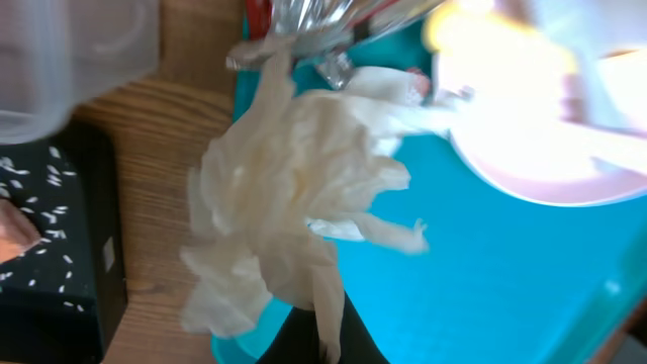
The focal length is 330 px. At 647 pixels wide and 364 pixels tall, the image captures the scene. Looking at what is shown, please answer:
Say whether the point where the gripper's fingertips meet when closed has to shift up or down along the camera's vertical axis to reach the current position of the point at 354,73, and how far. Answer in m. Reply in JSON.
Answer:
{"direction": "up", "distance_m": 0.093}

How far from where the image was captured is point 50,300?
0.865ft

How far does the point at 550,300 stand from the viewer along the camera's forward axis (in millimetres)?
259

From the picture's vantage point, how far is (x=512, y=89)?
18.3 cm

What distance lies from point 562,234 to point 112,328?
33.5 cm

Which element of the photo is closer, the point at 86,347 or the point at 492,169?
the point at 492,169

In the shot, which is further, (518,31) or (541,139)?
(541,139)

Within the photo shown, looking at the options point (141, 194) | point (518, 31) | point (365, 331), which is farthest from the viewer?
point (141, 194)

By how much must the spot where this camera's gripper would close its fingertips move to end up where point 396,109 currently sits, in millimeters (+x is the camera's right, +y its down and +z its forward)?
(39, -72, 77)

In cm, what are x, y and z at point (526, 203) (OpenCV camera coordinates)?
(13.7, 1.4, 22.2)

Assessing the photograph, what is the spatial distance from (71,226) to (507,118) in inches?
11.82

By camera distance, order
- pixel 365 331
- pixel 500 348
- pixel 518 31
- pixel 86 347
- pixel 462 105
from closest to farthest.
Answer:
pixel 365 331 → pixel 518 31 → pixel 462 105 → pixel 86 347 → pixel 500 348

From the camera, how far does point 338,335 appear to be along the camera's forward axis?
0.212ft

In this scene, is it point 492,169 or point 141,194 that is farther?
point 141,194

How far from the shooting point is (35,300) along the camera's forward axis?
26.4cm

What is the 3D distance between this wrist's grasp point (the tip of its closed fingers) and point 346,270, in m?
0.157

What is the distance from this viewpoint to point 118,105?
0.655 feet

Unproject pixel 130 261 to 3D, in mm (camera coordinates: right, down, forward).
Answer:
(-149, 61, 250)

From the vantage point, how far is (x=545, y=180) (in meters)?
0.205

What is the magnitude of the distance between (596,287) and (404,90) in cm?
22.8

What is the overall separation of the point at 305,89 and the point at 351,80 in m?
0.028

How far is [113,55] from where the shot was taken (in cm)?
18.6

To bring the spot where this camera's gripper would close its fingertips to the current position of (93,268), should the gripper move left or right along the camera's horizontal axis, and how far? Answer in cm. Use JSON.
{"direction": "left", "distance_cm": 14.4}

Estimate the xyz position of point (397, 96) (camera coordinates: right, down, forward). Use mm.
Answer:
(39, -45, 174)

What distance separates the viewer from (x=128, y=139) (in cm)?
20.9

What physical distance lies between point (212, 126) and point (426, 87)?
12.8 centimetres

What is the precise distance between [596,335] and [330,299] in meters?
0.294
